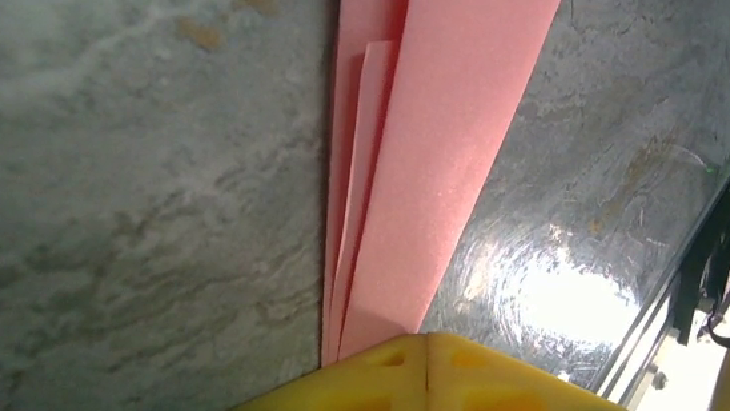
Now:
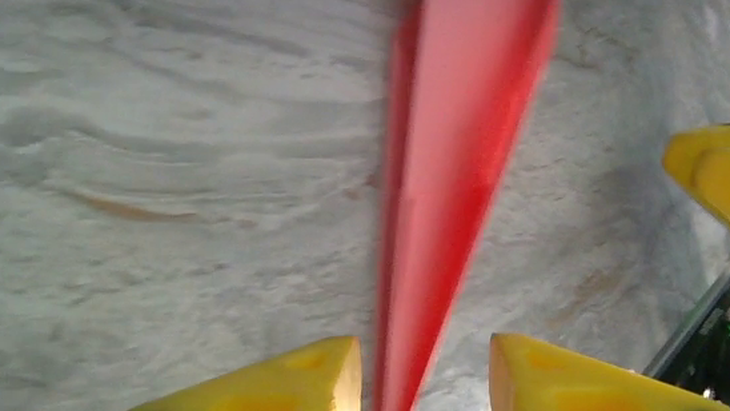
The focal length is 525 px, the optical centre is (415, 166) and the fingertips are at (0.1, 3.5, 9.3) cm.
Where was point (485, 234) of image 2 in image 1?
[517, 102]
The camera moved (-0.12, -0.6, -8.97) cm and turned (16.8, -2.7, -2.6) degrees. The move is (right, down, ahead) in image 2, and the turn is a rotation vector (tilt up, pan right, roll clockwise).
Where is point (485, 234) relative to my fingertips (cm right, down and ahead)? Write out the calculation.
Same point in image 1: (517, 102)
Lens distortion: small
Corrected for the turn = (517, 102) rotated by (-16.8, 2.7, 2.6) degrees = (543, 263)
Disparity in x = 543 − 485 = 58 px
Pixels from centre = 543 − 415 = 128 px
Depth = (focal length × move right − pixels from centre × move ahead) / disparity = (525 × (-0.12) − 128 × (-8.97)) / 58 = (-63 − (-1148.16)) / 58 = 1085.16 / 58 = 18.7 cm
Right of the camera = (x − centre x) × depth / focal length = (485 − 415) × 18.7 / 525 = 2.5 cm
Down from the camera = (y − centre y) × depth / focal length = (234 − 166) × 18.7 / 525 = 2.4 cm
From the fingertips = (right, down, depth) − fingertips = (2.5, 2.4, 18.7) − (0.1, 3.5, 9.3) = (2.4, -1.1, 9.4) cm
Is that point where the fingertips would close? no
